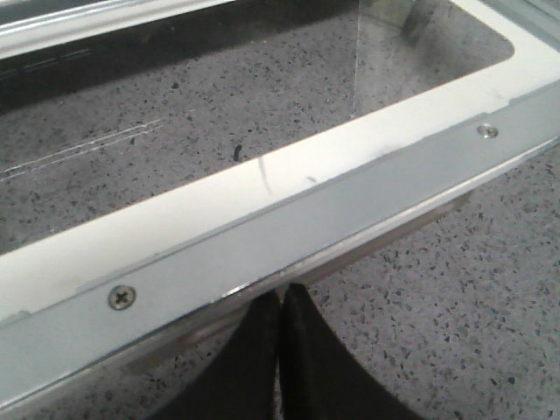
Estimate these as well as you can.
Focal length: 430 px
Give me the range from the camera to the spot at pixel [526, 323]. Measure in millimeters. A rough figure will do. The camera is 183 mm from the spot at pixel [526, 323].
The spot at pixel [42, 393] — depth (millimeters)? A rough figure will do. 76 mm, roughly.
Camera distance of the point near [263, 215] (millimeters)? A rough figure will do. Approximately 101 mm.
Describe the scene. A pale frame with a metal strip along its edge, fastened with screws, extends diagonally across the view. Through its opening and below it is a grey speckled surface. A dark, blurry shape pokes up at the bottom edge of the photo.
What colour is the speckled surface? Grey with dark specks
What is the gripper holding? It doesn't appear to be holding anything, though the dark shape at the bottom edge reaches close to the underside of the frame.
